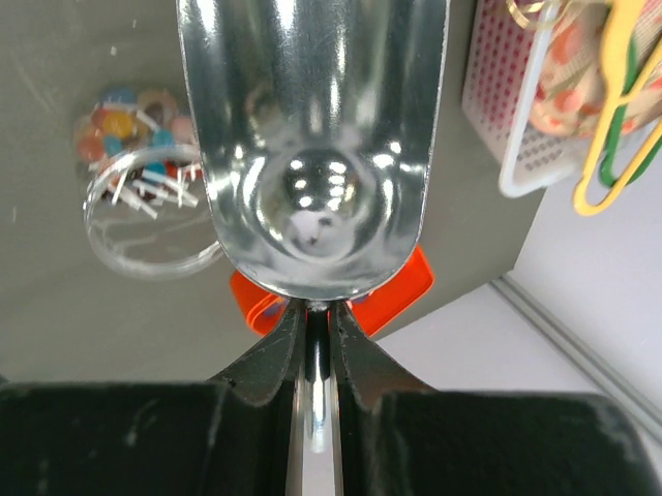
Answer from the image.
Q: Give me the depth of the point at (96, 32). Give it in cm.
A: approx. 23.3 cm
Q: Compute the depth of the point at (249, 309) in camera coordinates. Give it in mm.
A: approx. 385 mm
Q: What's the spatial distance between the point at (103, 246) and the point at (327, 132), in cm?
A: approx. 17.4 cm
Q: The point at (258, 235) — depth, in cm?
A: approx. 11.0 cm
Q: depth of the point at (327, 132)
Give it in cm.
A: approx. 10.4 cm
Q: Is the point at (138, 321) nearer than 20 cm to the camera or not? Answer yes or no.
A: no
